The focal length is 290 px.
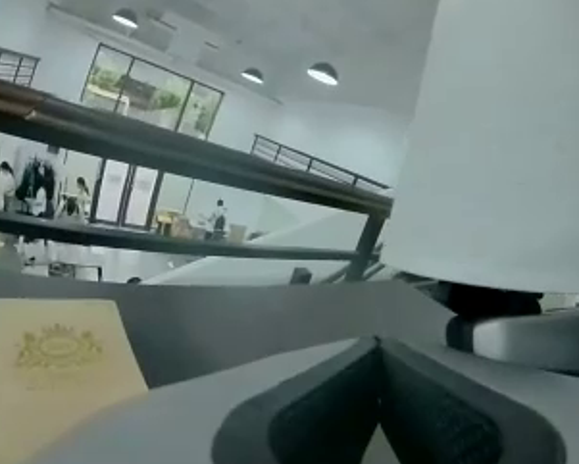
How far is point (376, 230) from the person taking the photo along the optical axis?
1.041m

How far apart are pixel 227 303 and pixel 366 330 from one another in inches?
12.52

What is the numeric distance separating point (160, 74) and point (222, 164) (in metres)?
7.012

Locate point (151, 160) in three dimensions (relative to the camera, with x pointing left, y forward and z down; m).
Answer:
(0.285, 0.585, -0.136)

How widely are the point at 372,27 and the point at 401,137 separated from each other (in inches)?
78.35

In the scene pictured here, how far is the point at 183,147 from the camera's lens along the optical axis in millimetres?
602

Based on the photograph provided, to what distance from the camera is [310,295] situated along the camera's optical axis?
764 millimetres

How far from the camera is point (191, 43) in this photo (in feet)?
18.020

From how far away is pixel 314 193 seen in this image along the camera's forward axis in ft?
2.663

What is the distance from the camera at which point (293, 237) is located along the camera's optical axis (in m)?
2.760

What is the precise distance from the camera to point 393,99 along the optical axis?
439.7cm

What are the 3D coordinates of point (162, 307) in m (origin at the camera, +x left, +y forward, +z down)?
(0.231, 0.534, 0.135)

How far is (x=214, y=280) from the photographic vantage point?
8.373 ft

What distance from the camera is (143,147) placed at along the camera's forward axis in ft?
1.837

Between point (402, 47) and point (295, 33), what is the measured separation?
7.321 feet

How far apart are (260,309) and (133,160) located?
39.4cm

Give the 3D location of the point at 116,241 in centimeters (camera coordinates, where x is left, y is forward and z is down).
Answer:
(37.3, 62.4, 2.6)

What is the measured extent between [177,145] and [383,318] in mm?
642
